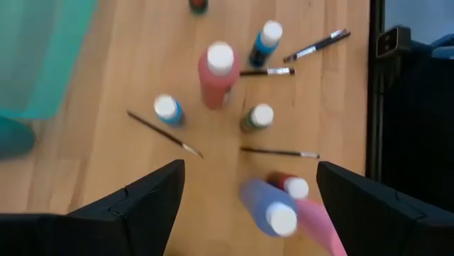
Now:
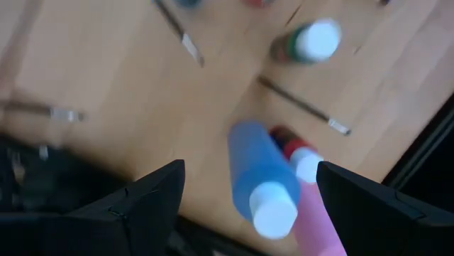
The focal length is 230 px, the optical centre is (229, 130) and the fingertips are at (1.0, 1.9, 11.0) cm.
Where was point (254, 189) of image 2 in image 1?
[266, 212]
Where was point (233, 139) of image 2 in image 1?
[244, 196]
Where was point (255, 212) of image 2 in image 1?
[271, 222]
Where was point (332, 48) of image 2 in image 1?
[271, 115]
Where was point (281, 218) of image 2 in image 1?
[287, 218]
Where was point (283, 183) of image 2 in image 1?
[282, 202]
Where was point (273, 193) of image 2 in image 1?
[277, 208]
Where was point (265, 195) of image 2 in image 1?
[273, 211]
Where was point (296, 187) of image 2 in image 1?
[291, 202]
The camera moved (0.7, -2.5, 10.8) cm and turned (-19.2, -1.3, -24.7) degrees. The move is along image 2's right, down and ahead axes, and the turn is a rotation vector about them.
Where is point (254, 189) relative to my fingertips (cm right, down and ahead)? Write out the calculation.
Match in image 1: (266, 212)
Lens distortion: small
Corrected for the turn = (266, 212) rotated by (19.2, 1.3, 24.7) degrees = (249, 142)
Shift in y = 142 - 189 = -47 px
Pixels from centre = 142 - 130 = 12 px
Depth = (focal length * move down - pixels from centre * move ahead) / shift = (230 * (-2.5) - 12 * 10.8) / (-47) = (-575 - 129.6) / (-47) = -704.6 / (-47) = 15.0 cm
Right of the camera = (x - centre x) * depth / focal length = (254 - 229) * 15.0 / 230 = 1.6 cm
Down from the camera = (y - centre y) * depth / focal length = (189 - 130) * 15.0 / 230 = 3.8 cm
Offset = (right, down, depth) - fingertips = (1.6, 3.8, 15.0) - (1.0, 1.9, 11.0) = (0.6, 1.9, 4.0) cm
Between the fingers? no
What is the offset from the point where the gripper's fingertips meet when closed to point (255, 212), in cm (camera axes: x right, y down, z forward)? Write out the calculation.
Match in image 1: (271, 222)
Lens distortion: small
Corrected for the turn = (271, 222) rotated by (19.2, 1.3, 24.7) degrees = (249, 152)
Shift in y = 152 - 212 = -60 px
Pixels from centre = 152 - 130 = 22 px
Depth = (focal length * move down - pixels from centre * move ahead) / shift = (230 * (-2.5) - 22 * 10.8) / (-60) = (-575 - 237.6) / (-60) = -812.6 / (-60) = 13.5 cm
Right of the camera = (x - centre x) * depth / focal length = (255 - 229) * 13.5 / 230 = 1.5 cm
Down from the camera = (y - centre y) * depth / focal length = (212 - 130) * 13.5 / 230 = 4.8 cm
Offset = (right, down, depth) - fingertips = (1.5, 4.8, 13.5) - (1.0, 1.9, 11.0) = (0.5, 2.9, 2.5) cm
Between the fingers? no
